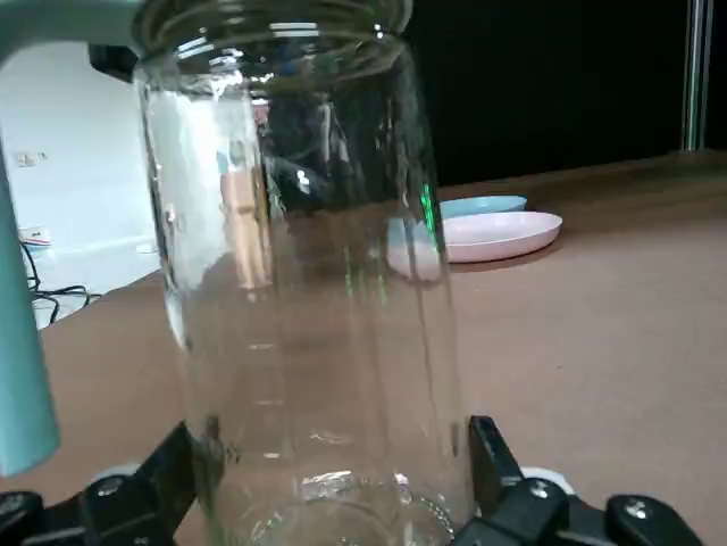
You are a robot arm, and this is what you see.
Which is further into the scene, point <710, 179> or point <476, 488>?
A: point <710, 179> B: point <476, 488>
A: point <710, 179>

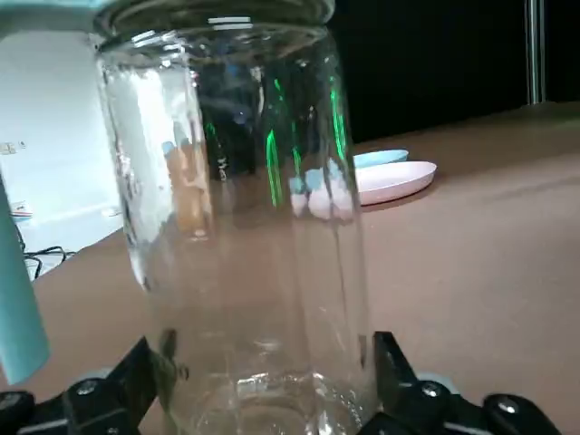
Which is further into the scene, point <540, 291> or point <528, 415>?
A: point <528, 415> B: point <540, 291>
B: point <540, 291>

